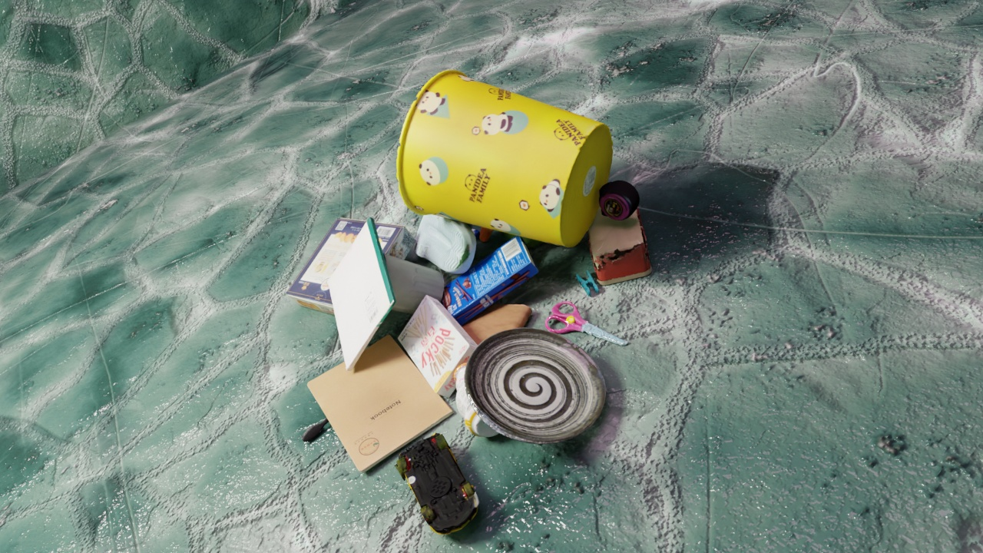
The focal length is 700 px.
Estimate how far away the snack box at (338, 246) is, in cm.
125.2
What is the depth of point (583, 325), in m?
0.988
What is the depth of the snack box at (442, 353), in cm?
103.4
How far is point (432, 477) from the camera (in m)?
0.833
